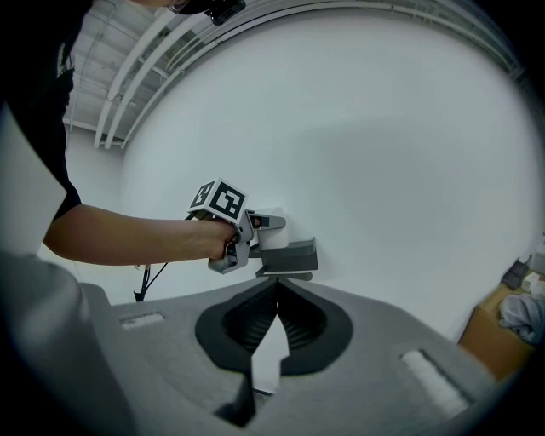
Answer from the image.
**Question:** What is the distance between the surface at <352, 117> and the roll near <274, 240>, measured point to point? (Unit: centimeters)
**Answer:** about 43 centimeters

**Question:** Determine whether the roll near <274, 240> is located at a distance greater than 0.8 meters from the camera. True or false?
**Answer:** false

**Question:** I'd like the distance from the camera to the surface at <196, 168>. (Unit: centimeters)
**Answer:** about 50 centimeters

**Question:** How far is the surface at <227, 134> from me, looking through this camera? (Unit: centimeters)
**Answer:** about 44 centimeters

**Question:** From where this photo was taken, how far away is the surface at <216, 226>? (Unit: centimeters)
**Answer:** about 21 centimeters

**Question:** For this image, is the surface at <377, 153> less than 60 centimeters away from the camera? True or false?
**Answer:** true

